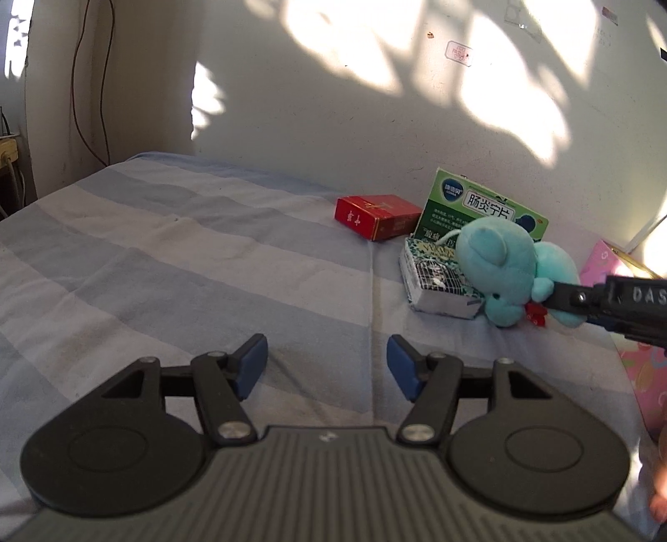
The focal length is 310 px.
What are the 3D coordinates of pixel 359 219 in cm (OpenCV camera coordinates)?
(3.3, -4.6, 29.4)

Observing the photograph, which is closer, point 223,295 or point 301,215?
point 223,295

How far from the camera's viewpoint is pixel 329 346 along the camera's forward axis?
178 mm

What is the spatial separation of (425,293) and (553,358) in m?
0.131

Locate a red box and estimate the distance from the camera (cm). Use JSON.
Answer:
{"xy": [375, 217], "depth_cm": 27.9}

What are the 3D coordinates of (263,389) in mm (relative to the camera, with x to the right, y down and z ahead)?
(-31, 61, 146)

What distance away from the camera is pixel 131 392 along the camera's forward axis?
77 millimetres

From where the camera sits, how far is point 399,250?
0.950ft

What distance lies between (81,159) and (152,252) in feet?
1.342

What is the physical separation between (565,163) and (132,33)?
663mm

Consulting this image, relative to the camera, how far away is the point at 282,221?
0.957 ft

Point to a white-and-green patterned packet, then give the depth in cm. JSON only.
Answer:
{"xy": [438, 279], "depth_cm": 21.8}

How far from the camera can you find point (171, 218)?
25.7cm

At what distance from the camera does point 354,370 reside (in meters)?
0.167

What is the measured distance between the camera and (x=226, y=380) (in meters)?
0.083

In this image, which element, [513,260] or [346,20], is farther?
[346,20]

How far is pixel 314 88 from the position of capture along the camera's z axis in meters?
0.338

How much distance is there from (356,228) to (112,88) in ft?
1.547

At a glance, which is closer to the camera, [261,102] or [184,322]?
[184,322]

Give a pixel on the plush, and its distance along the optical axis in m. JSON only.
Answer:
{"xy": [509, 267], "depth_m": 0.192}
